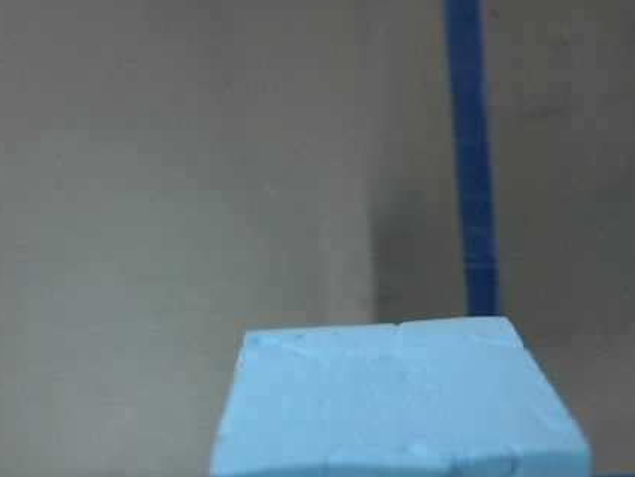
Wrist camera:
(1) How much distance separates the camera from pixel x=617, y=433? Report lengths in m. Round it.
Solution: 0.22 meters
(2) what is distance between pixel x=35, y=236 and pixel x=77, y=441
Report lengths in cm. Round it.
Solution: 7 centimeters
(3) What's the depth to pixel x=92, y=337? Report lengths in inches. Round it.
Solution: 9 inches
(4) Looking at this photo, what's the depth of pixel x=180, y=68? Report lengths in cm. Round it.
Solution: 21 centimeters
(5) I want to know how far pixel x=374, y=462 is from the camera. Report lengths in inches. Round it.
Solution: 4 inches
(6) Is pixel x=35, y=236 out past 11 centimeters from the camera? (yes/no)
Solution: yes
